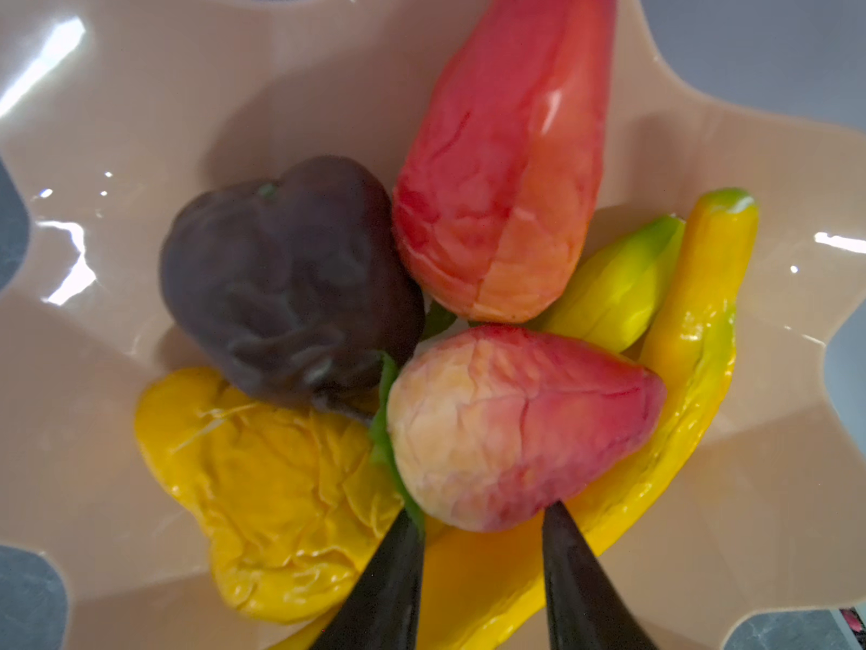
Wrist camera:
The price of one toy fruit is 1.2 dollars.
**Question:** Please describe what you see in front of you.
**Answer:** I see a glossy peach-coloured dish with a wavy edge, holding shiny imitation fruit. There is a dark brown fruit, a wrinkled yellow piece, two reddish pieces and a long yellow banana shape. My dark gripper fingers reach in from the bottom.

**Question:** Does pointing the jaws straight at the red-and-cream strawberry at 518,429 require an upward or a downward shift in the gripper camera image?
**Answer:** Up.

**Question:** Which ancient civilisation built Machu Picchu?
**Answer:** The Inca

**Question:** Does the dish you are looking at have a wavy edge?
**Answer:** Yes, its edge is wavy.

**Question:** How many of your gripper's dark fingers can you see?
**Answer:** I can see two dark gripper fingers.

**Question:** Is the pointing axis of your fingers within 50 millimeters of the dark brown fruit at 288,283? True or false?
**Answer:** False.

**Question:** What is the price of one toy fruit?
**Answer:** 1.2 dollars

**Question:** What's the remaining forward stroke to the peach wavy-edged plate at 125,169, in millimetres?
**Answer:** 30 millimeters.

